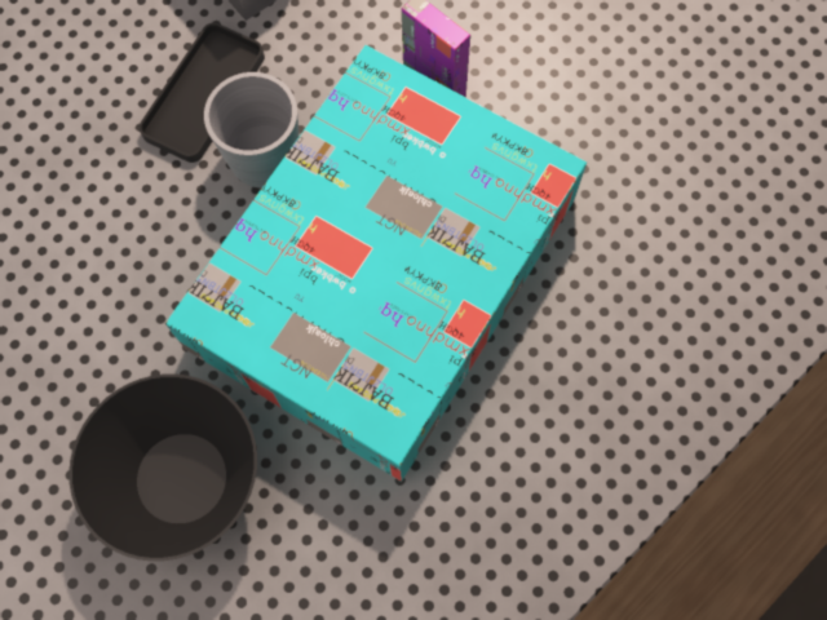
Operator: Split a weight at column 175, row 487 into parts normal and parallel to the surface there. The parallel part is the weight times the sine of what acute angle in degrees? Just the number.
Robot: 0
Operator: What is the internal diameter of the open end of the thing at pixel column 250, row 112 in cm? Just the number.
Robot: 5.7
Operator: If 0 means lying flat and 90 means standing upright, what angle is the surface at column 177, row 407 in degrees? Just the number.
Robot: 61
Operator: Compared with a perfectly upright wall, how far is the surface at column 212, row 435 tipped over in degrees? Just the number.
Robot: 32
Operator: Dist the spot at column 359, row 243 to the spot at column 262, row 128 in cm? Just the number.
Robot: 15.1
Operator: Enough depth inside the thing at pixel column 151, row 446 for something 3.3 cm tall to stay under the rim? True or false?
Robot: true
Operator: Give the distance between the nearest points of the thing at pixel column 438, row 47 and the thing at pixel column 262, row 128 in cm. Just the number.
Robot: 9.3
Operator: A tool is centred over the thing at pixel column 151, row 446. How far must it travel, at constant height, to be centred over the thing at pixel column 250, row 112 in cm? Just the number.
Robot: 24.5
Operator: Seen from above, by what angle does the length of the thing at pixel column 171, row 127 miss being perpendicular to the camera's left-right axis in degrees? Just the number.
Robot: 29
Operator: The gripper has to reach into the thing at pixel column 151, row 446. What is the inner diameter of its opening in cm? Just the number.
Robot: 11.3
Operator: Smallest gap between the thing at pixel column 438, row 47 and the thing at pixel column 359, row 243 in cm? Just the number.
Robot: 1.5
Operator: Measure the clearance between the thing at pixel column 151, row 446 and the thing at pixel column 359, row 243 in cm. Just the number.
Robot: 1.6
